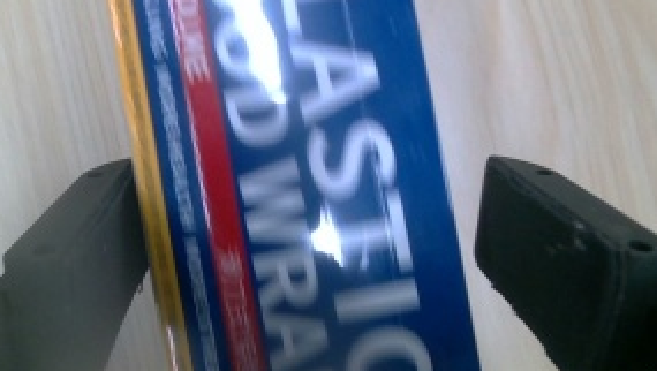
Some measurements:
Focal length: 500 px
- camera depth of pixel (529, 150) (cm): 14
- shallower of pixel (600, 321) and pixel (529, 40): pixel (600, 321)
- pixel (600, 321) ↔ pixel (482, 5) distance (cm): 9
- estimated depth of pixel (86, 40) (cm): 13
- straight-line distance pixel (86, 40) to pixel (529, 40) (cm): 12
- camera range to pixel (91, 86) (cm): 13
